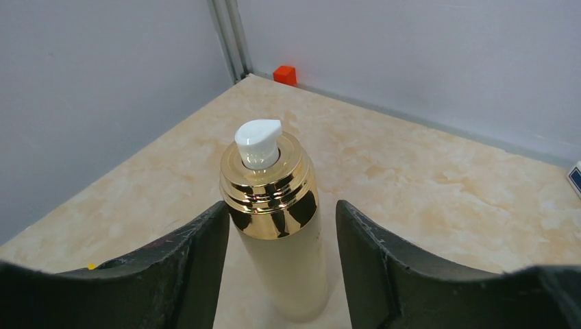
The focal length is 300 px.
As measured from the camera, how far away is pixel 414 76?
13.48 inches

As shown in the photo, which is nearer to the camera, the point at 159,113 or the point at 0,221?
the point at 0,221

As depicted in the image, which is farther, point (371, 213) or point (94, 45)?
point (94, 45)

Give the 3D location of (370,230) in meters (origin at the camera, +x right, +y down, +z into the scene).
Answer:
(0.028, 0.022, 0.103)

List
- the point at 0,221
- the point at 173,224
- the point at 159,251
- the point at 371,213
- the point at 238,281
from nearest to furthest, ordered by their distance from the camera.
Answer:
the point at 159,251
the point at 238,281
the point at 371,213
the point at 173,224
the point at 0,221

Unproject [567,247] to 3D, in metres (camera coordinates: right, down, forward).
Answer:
(0.205, 0.060, 0.217)

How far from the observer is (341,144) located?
0.329 metres

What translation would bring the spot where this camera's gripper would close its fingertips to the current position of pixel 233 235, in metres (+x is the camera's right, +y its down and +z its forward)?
(-0.047, 0.041, 0.116)

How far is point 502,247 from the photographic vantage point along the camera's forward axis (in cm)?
22.4

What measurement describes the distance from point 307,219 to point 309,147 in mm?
207

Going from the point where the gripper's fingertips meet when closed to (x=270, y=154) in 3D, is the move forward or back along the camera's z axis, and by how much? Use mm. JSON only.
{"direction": "back", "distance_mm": 37}

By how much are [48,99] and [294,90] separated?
295 mm

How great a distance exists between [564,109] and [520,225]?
12.8 cm

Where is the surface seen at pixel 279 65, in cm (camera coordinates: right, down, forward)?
(-1.8, -16.1, 47.1)

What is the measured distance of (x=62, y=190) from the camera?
374mm

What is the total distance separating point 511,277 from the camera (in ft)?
0.126

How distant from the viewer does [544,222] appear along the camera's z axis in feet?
0.767

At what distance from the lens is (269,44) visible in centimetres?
45.4

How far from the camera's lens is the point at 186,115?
0.477 metres

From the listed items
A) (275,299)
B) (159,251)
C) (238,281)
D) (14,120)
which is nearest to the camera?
(159,251)

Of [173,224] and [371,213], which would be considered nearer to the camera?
[371,213]

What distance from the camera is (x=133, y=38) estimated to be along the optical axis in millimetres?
375

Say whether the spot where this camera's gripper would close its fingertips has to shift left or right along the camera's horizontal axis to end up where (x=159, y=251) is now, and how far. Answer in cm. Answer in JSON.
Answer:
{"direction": "left", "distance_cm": 3.3}

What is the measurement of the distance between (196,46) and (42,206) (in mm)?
297

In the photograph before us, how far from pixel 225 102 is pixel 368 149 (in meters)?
0.219

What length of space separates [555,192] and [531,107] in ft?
0.288

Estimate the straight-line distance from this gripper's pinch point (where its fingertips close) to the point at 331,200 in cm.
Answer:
13.5
